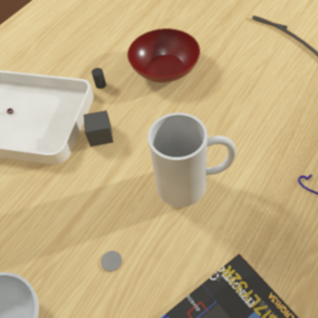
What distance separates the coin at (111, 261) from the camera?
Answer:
About 47.4 cm.
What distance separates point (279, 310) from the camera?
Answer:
About 40.9 cm.
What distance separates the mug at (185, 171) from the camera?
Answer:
About 44.1 cm.
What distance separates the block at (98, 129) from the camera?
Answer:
About 55.1 cm.
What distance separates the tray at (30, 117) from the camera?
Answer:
About 61.6 cm.
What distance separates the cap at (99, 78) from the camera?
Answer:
About 62.4 cm.
